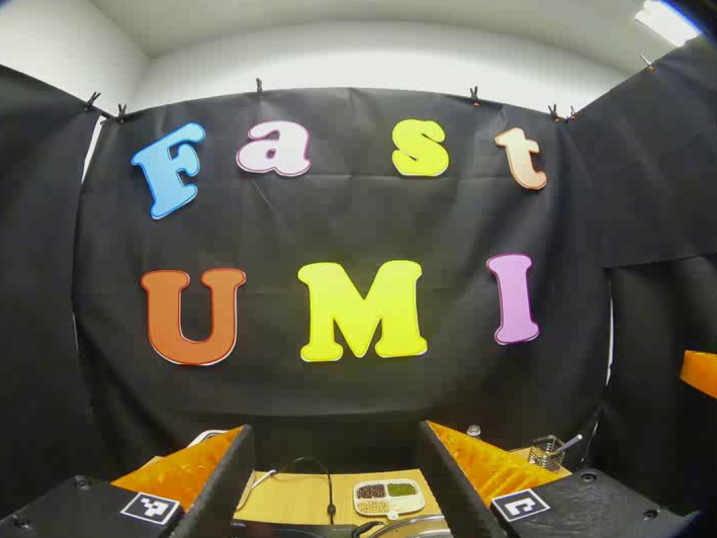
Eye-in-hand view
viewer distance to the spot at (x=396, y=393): 0.77m
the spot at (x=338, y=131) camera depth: 0.89m
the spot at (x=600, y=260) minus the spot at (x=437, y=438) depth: 0.77m
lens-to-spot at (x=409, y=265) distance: 0.83m
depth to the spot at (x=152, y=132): 0.82m
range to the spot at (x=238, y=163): 0.83m
